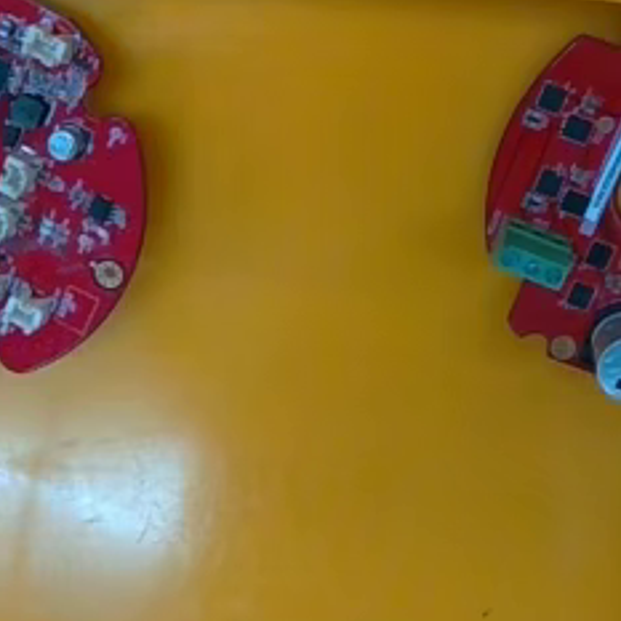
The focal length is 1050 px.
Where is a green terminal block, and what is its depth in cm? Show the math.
Location: (539, 257)
Opposite edges: (500, 240), (568, 270)
Span in the image = √((568 − 500)² + (270 − 240)²) = 74 px
Real span ≈ 1.6 cm
Depth = focal length × real span / span in the image = 1050 × 1.6 / 74 = 22.7 cm
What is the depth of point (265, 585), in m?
0.28
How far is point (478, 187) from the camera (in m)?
0.24
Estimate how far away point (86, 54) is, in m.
0.21
